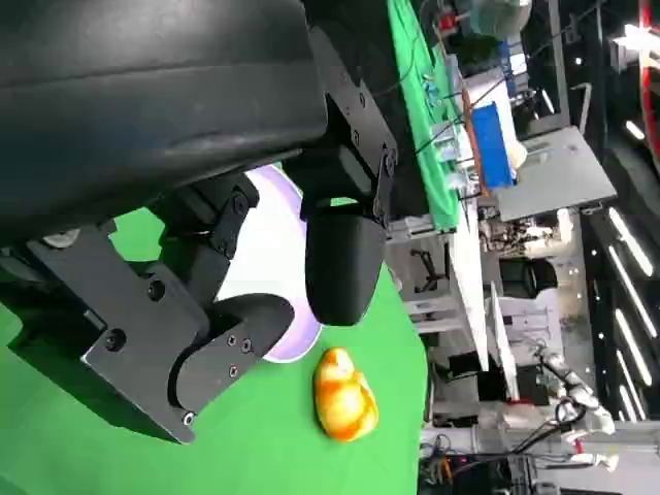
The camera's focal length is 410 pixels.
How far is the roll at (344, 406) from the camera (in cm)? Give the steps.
Real span ≈ 9.7 cm
Opposite edges: (320, 358), (360, 438)
Span in pixels = √((360 − 320)² + (438 − 358)²) = 89 px
Distance = focal length × real span ÷ span in pixels = 410 × 9.7 ÷ 89 = 44.7 cm
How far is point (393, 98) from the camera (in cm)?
93.4
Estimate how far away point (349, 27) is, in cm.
87.9
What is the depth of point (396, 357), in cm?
70.9
